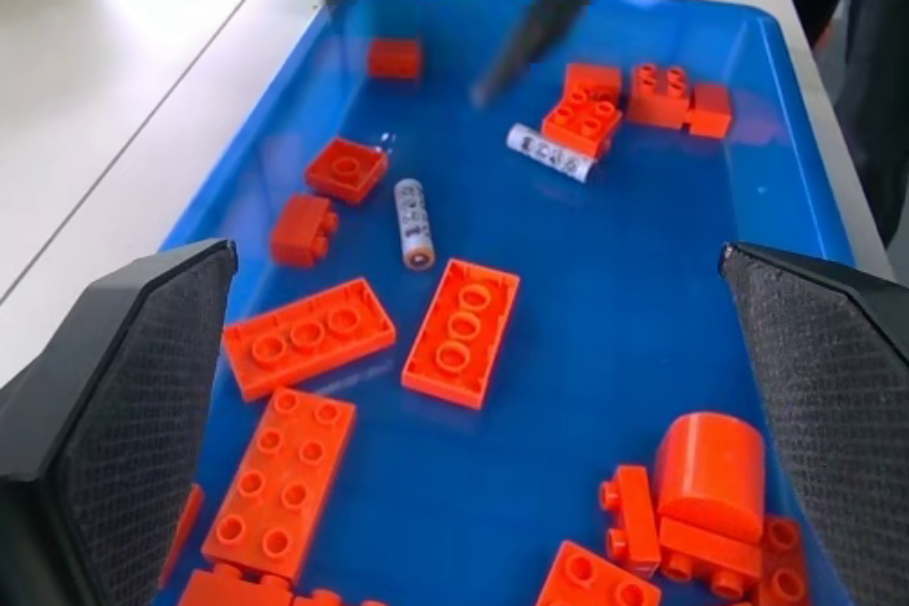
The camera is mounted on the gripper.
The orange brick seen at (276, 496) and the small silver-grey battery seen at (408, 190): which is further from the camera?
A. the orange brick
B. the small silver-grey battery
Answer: B
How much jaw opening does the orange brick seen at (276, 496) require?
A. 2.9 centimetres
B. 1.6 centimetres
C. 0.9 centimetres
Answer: A
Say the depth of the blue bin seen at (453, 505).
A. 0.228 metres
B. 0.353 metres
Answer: A
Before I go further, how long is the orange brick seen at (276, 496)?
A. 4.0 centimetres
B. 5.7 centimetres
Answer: B
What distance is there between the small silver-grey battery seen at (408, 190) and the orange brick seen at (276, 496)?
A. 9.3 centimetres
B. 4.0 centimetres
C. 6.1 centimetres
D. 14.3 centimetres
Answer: D
